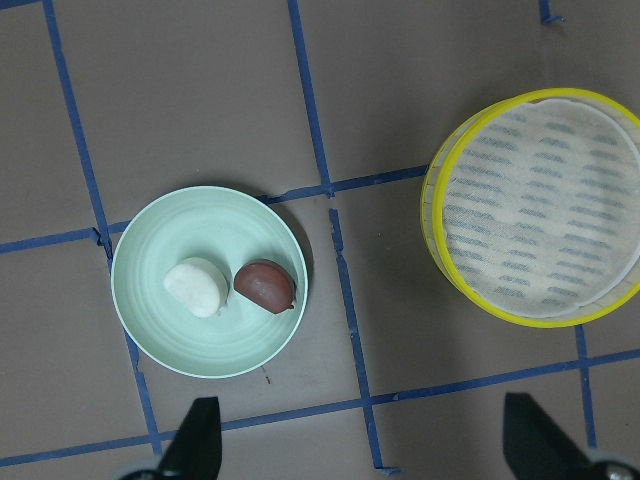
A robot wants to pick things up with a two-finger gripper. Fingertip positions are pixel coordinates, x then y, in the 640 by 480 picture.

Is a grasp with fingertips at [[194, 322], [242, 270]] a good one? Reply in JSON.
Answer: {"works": false, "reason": "blocked"}

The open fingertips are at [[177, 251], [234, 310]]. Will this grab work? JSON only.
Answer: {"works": true}

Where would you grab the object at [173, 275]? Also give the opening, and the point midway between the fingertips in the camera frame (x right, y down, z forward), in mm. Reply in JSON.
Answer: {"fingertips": [[176, 303], [228, 259]], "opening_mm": 73, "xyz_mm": [-126, 42, 485]}

